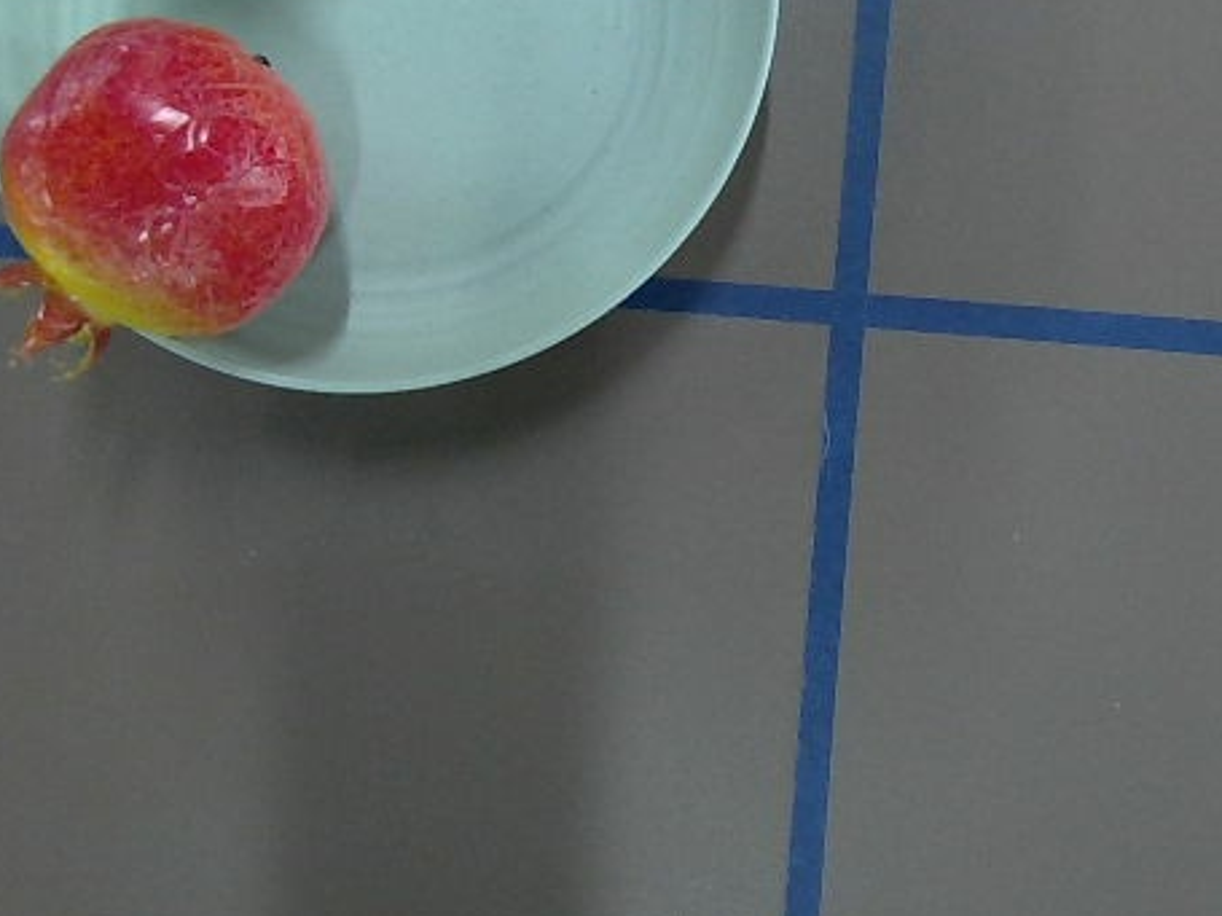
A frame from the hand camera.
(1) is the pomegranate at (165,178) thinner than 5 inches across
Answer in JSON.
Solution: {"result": true}
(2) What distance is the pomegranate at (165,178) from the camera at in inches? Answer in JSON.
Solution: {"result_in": 11.5}
